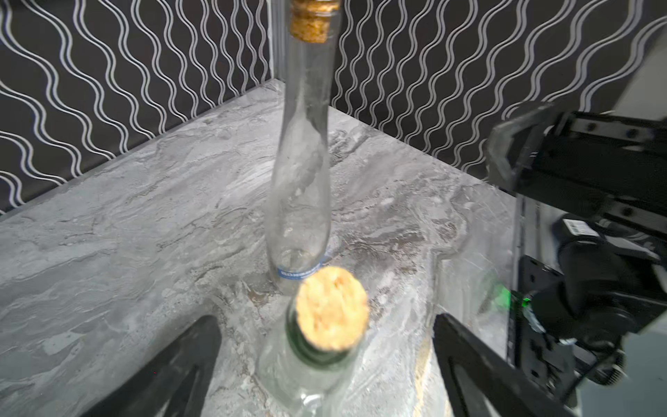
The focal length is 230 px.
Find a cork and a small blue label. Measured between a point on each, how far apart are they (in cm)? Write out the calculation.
Cork: pixel (318, 16), depth ≈ 11.4 cm
Small blue label: pixel (290, 275), depth ≈ 27.6 cm
Difference across the image ≈ 17.5 cm
Depth difference = 27.6 - 11.4 = 16.2 cm
Distance = √(difference across the image² + depth difference²) = √(17.5² + 16.2²) = 23.8 cm
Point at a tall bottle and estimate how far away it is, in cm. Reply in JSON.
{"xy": [297, 213], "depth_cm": 21.2}
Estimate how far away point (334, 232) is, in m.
0.415
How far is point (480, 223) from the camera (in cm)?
47.1
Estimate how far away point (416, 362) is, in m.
0.309
